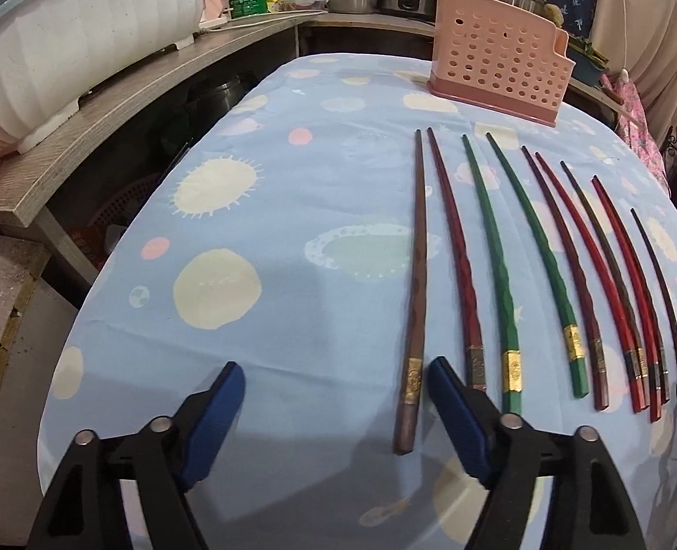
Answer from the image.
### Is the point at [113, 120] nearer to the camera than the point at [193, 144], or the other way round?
the point at [113, 120]

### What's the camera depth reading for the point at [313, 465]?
9.6 centimetres

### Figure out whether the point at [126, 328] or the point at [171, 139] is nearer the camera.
the point at [126, 328]

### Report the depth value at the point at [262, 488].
9.0 centimetres

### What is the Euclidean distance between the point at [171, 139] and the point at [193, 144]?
9.2 centimetres

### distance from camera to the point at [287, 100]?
27.3 centimetres

